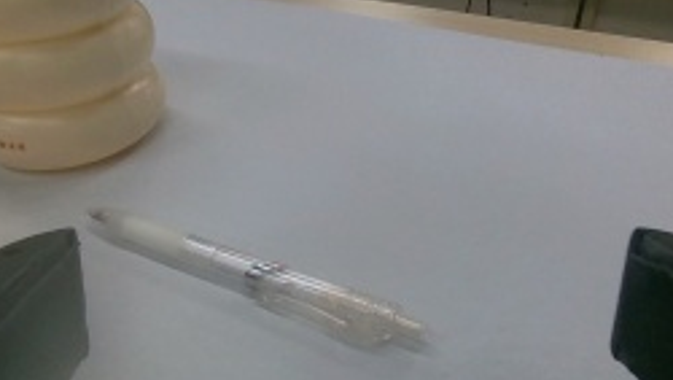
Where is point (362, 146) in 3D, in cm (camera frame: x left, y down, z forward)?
(-1.2, -2.1, 29.3)

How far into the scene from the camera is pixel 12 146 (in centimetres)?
25.7

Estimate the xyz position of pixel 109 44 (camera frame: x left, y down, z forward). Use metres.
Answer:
(0.101, -0.064, 0.255)

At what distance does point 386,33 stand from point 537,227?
221mm

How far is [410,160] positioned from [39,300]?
0.749ft

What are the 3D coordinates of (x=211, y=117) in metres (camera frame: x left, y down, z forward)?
(0.069, -0.040, 0.321)

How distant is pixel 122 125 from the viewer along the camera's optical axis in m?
0.276

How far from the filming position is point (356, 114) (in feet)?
1.053

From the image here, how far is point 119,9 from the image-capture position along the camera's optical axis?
0.256m

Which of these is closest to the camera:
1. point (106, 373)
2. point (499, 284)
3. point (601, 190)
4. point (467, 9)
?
point (106, 373)

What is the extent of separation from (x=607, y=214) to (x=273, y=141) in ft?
0.512

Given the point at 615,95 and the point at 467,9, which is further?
the point at 467,9

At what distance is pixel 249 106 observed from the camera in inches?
13.01

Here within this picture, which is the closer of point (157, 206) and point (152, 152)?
point (157, 206)

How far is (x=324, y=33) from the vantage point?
420 mm

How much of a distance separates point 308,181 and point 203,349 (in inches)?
4.02

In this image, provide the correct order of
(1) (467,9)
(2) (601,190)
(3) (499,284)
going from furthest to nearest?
(1) (467,9) → (2) (601,190) → (3) (499,284)

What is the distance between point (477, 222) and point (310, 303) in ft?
0.274

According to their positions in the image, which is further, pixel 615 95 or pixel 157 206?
pixel 615 95

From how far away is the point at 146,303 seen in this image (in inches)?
8.07

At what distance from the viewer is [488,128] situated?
1.013 feet

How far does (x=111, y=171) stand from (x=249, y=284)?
0.112 m

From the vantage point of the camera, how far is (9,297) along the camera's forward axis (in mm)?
64
